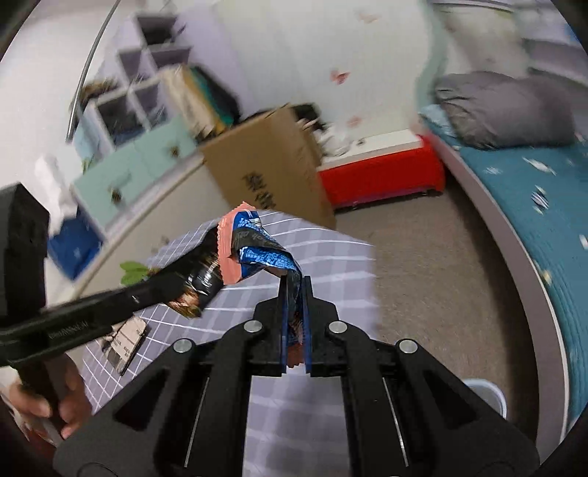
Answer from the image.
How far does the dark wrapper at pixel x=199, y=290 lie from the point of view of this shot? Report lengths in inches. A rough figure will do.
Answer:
Approx. 6 in
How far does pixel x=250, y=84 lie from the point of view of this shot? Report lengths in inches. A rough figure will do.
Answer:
Approx. 55 in
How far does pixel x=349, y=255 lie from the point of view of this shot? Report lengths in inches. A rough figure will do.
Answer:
Approx. 10 in
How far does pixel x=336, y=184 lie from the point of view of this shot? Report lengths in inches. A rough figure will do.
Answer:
Approx. 55 in
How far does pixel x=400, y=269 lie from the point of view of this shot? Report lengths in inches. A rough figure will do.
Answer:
Approx. 40 in
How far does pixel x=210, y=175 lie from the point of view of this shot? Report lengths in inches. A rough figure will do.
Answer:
Approx. 45 in
